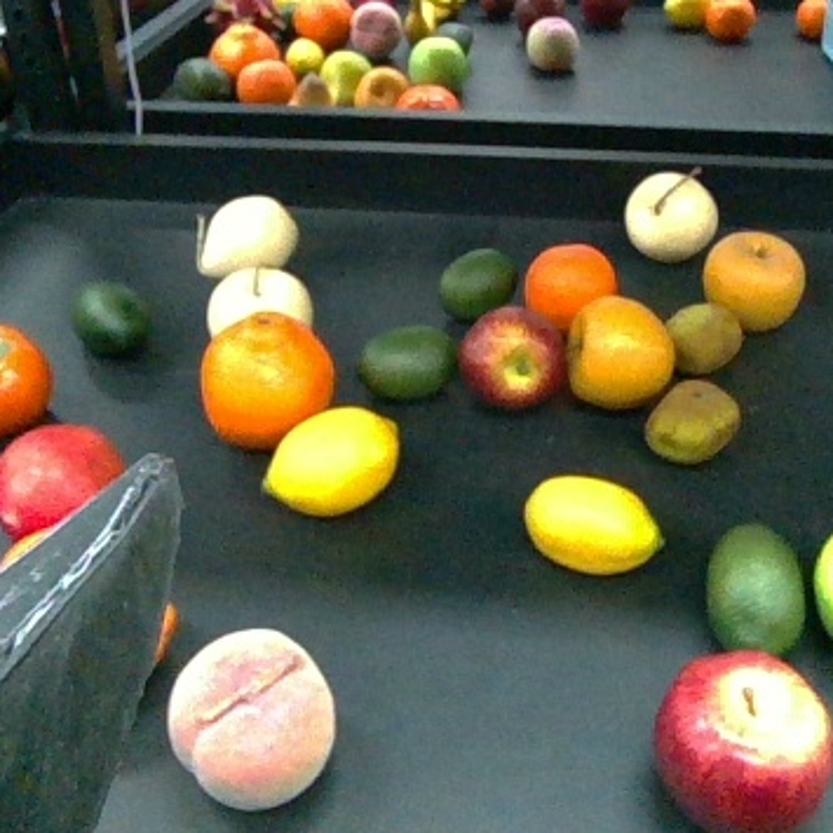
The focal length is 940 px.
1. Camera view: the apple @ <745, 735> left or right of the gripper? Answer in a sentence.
Relative to the gripper, the apple @ <745, 735> is on the right.
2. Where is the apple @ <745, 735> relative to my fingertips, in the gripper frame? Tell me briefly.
It's 114 mm right, 322 mm down and 189 mm forward.
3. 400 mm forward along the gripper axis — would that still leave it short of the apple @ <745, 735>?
no
